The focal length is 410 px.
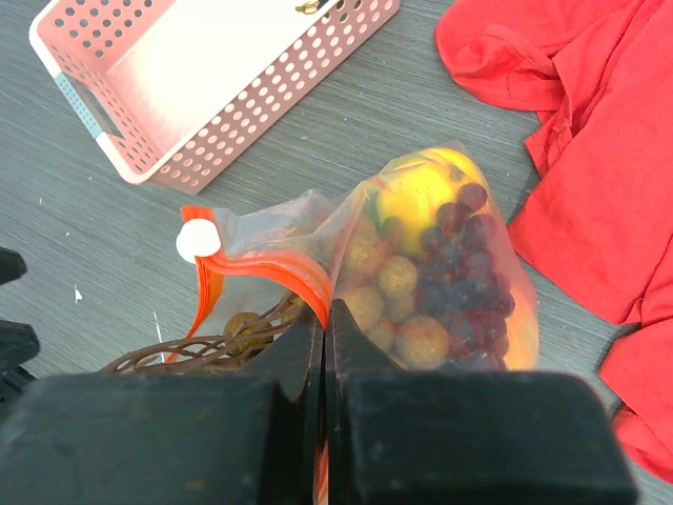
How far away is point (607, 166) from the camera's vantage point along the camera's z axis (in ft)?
0.990

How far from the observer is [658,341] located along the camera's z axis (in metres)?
0.291

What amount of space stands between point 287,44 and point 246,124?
3.18 inches

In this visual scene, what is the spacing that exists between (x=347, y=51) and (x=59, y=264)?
374mm

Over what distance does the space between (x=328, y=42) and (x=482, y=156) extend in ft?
0.533

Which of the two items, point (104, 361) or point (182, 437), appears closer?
point (182, 437)

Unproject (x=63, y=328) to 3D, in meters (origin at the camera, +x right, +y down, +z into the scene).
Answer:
(-0.284, 0.076, 0.434)

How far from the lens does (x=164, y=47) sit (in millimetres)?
441

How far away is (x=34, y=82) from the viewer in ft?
1.585

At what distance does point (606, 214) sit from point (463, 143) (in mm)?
123

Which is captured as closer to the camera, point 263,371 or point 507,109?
point 263,371

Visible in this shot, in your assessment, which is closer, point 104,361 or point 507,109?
point 507,109

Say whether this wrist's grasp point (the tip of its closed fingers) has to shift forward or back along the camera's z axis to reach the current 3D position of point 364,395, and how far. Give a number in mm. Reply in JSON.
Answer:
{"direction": "back", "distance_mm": 115}

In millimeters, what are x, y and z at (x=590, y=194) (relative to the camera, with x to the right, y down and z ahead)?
(194, -47, 306)

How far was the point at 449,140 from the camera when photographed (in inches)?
14.10

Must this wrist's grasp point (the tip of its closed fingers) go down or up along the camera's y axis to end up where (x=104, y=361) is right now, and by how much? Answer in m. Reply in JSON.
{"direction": "down", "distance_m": 0.088}

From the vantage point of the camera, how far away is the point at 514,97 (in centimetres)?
34.2

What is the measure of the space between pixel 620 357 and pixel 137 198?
0.456 metres

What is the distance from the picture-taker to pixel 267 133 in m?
0.401

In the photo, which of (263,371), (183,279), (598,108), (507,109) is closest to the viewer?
(263,371)

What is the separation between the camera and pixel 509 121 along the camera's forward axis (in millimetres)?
348

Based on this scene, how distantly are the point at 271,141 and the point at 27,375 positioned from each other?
1.195ft

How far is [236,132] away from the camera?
14.43 inches

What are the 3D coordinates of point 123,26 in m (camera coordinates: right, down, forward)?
(-0.219, -0.244, 0.432)

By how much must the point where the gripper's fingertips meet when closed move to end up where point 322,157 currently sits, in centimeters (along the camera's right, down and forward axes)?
(-0.6, -11.1, 23.5)

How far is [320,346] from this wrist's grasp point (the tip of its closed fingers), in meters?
0.051

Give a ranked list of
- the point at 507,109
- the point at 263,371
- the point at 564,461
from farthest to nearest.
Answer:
1. the point at 507,109
2. the point at 263,371
3. the point at 564,461
